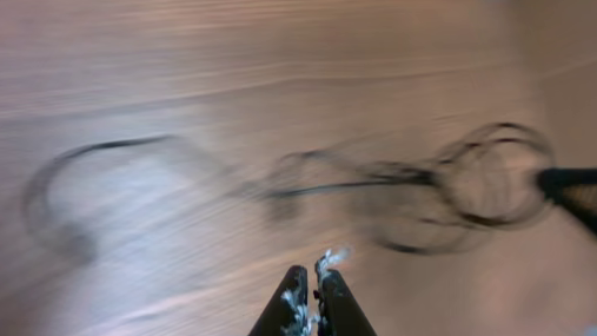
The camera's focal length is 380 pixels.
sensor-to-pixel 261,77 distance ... 512 mm
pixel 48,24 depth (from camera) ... 399 mm
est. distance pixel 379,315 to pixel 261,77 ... 371 mm
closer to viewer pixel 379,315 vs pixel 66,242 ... Pixel 66,242
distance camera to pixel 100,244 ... 394 mm
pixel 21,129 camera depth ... 376 mm
